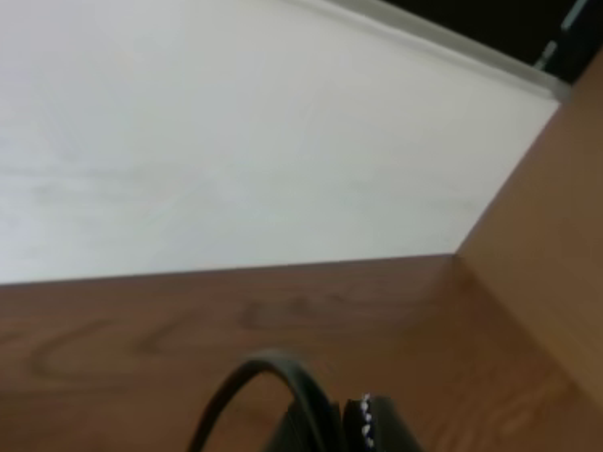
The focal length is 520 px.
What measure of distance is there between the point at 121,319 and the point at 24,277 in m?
0.105

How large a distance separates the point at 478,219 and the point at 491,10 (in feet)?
1.264

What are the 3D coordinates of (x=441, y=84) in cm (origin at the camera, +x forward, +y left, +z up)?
(69.1, -18.8, 18.9)

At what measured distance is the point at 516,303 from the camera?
95.6cm

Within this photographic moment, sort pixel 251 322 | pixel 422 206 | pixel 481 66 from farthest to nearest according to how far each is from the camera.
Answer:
pixel 422 206 → pixel 481 66 → pixel 251 322

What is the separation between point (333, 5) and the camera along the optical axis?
1.737ft

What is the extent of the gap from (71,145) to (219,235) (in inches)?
8.83

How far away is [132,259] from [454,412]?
0.457 metres

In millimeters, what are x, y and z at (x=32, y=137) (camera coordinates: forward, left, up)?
(470, 231, 76)

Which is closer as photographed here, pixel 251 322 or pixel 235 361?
pixel 235 361

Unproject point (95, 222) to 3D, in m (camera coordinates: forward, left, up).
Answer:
(0.562, 0.213, 0.003)

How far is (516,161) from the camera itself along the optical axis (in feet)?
3.087

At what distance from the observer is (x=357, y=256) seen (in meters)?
0.875

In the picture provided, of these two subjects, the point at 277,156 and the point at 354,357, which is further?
the point at 354,357

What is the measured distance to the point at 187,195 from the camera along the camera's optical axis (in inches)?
23.61

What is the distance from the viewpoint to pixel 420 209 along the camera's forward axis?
2.883ft

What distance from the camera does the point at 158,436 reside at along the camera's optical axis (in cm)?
49.0

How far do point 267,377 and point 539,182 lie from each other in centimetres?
62.0

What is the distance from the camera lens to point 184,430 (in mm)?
505

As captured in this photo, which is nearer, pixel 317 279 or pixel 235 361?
pixel 235 361

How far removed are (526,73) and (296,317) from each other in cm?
52.7

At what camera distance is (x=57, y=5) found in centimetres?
41.1

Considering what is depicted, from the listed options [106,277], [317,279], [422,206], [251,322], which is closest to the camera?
[106,277]
